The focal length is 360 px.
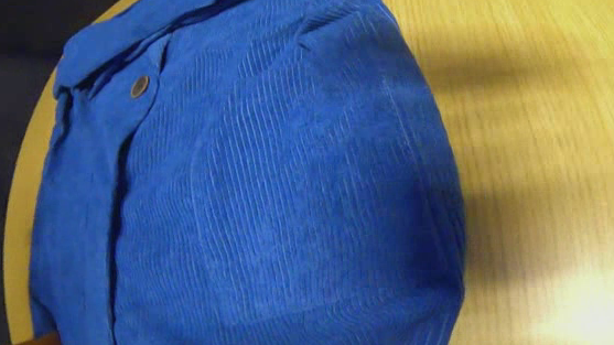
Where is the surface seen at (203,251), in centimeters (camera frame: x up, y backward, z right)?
(-4.2, -16.9, -5.3)

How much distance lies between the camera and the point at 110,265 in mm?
203

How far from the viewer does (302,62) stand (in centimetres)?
18.6

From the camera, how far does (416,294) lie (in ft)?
0.380

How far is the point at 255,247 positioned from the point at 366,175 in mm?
61

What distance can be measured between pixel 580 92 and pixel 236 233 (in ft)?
0.567

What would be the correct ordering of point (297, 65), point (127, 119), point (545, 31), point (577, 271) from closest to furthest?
point (577, 271) < point (545, 31) < point (297, 65) < point (127, 119)

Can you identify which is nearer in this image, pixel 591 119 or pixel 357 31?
pixel 591 119

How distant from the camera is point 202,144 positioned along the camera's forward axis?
196 millimetres

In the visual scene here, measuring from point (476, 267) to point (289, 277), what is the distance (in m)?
0.077

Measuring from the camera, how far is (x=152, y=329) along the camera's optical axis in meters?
0.170

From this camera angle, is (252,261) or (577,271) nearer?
(577,271)

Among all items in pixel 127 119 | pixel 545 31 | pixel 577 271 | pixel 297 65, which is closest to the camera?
pixel 577 271

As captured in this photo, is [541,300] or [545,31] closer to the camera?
[541,300]

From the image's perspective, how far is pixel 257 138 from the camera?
0.585ft

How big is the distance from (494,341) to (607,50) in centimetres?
16.5

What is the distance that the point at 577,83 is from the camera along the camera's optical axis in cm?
12.0

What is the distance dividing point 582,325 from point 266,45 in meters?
0.230

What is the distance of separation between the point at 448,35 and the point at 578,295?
0.497ft

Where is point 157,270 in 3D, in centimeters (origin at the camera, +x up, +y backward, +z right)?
(-5.5, -18.1, -8.7)

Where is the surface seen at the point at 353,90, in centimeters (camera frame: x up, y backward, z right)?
(4.3, -16.0, 1.9)

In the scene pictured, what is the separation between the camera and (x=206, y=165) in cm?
18.7

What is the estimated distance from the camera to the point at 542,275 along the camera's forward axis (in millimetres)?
102
